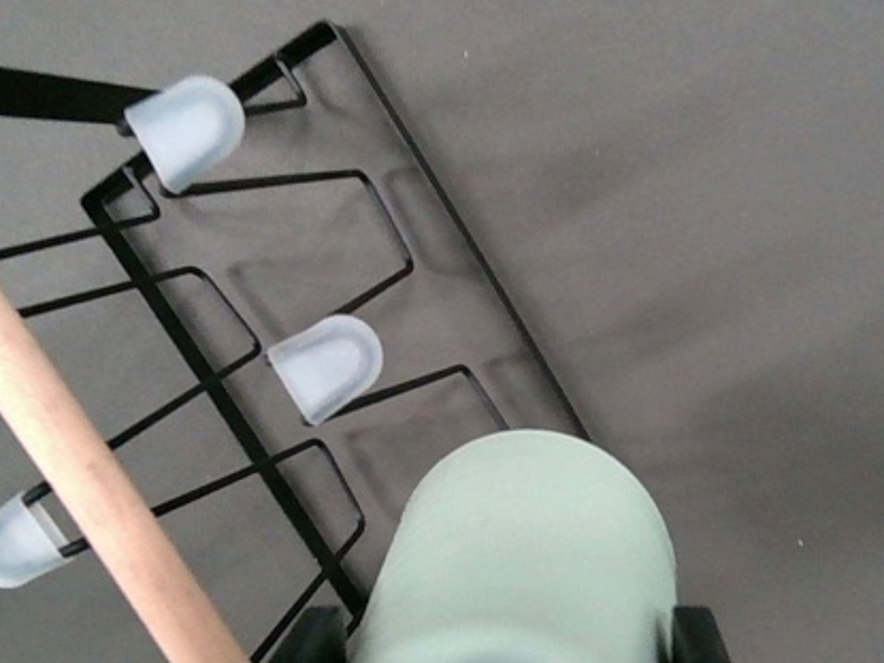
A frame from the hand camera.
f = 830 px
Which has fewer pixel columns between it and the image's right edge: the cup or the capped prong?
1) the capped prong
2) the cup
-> 2
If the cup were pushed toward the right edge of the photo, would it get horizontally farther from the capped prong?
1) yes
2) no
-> 1
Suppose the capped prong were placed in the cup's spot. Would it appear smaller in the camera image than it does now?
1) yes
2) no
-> 2
